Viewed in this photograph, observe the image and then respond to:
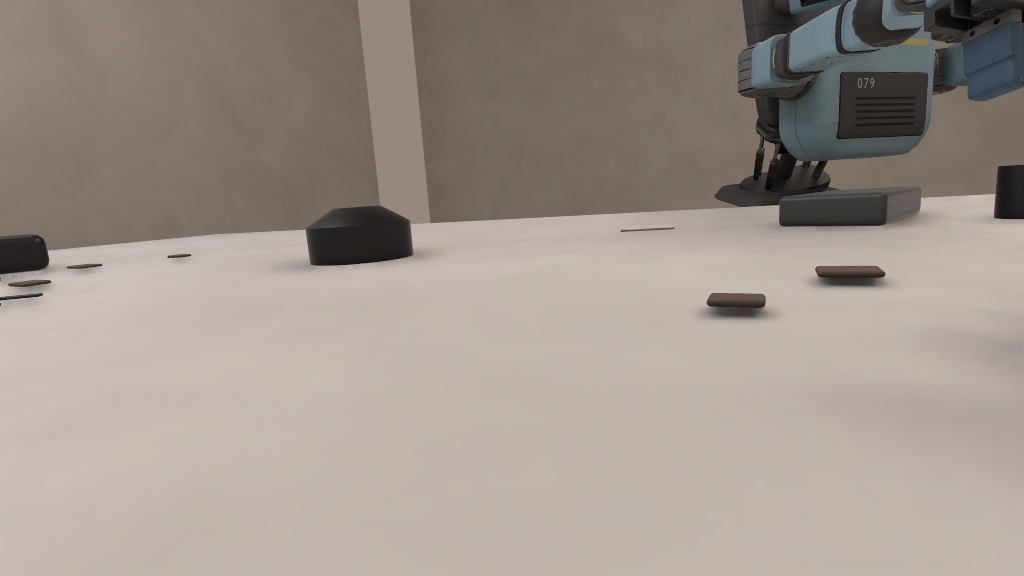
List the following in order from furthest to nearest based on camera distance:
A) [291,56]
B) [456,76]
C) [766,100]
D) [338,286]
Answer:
[456,76] → [291,56] → [766,100] → [338,286]

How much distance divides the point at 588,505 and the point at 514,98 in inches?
177.40

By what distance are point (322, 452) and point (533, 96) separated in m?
4.42

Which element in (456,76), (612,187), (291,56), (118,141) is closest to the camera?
(118,141)

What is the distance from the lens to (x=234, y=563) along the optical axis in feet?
0.23

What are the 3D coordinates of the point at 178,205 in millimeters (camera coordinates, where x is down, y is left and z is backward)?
(-368, 1488, -2331)

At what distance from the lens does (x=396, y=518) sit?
0.08 metres

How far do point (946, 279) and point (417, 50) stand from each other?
496.5 centimetres

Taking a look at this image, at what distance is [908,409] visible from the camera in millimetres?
104

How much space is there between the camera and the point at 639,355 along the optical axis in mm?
149

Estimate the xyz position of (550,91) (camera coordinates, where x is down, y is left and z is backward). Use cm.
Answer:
(-156.2, -30.6, -415.3)

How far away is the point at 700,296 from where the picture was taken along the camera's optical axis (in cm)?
22.3

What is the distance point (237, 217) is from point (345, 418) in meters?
2.83

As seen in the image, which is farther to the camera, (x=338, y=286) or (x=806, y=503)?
(x=338, y=286)

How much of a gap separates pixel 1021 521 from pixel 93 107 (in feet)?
8.85

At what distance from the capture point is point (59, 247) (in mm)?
1943

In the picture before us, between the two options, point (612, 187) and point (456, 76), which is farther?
point (456, 76)

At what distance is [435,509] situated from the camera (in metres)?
0.08

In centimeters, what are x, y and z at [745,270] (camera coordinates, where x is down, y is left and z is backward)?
(-0.9, -12.5, -28.1)

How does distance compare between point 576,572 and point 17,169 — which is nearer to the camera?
point 576,572

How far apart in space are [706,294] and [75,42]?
2639 millimetres

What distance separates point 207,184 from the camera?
2450 mm

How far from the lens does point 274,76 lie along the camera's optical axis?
2.77 m
